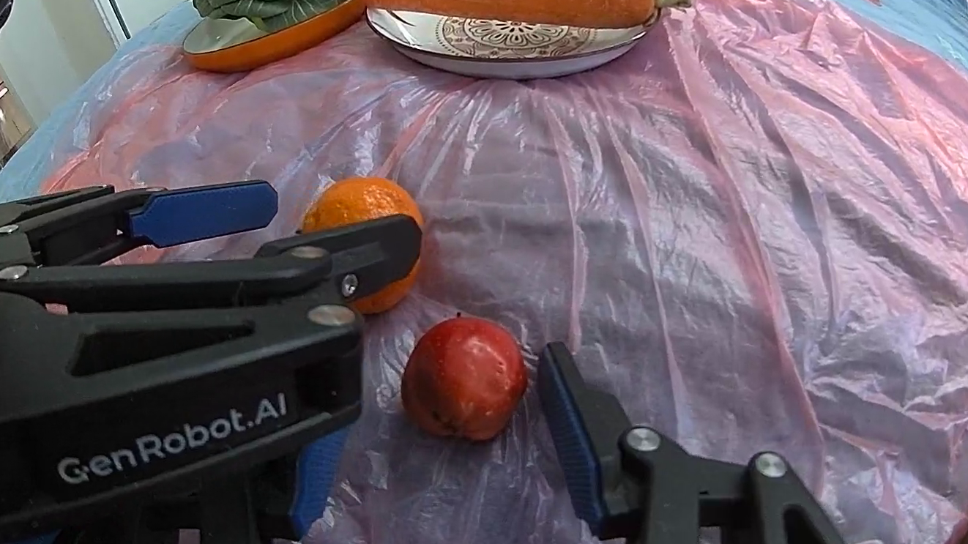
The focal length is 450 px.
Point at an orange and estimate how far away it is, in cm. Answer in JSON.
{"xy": [353, 198], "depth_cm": 14.1}
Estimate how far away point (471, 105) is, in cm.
20.1
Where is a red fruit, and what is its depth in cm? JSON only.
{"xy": [463, 384], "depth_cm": 10.3}
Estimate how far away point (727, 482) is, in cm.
6.3
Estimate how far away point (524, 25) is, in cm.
25.1
